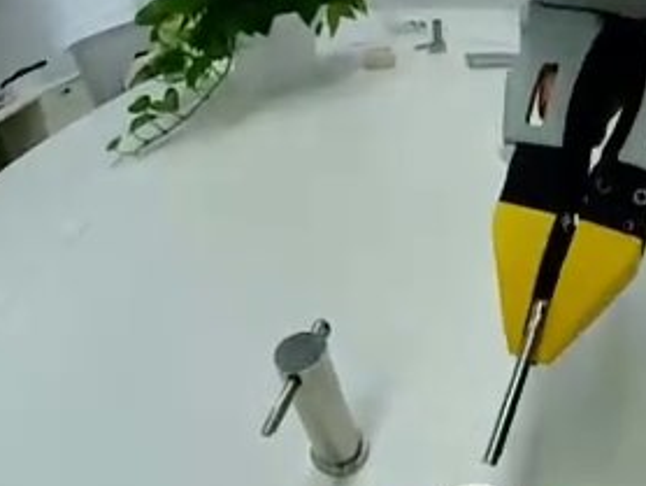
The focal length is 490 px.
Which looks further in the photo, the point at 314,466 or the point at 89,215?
the point at 89,215

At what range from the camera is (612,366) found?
205mm

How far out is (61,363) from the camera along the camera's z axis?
304 mm

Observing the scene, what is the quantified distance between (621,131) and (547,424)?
0.429 feet

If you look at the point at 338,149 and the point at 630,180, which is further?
the point at 338,149

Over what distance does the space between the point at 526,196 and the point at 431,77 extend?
0.635 m

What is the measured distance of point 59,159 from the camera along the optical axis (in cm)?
80.1

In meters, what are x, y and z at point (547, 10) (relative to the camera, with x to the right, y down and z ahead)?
(0.076, -0.089, 0.154)

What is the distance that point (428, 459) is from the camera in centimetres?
19.0

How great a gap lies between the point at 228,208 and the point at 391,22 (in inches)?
44.58

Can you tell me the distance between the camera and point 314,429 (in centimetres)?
18.1

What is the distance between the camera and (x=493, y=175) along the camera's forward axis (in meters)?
0.400

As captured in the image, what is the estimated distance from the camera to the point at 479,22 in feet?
4.080

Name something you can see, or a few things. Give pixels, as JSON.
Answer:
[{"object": "cotter pin", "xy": [514, 394]}]

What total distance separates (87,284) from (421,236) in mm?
279

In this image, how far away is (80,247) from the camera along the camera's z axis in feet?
1.478

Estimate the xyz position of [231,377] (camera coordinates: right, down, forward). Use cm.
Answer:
(-5.2, 7.1, 25.9)

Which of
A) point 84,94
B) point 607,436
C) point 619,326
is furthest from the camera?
point 84,94
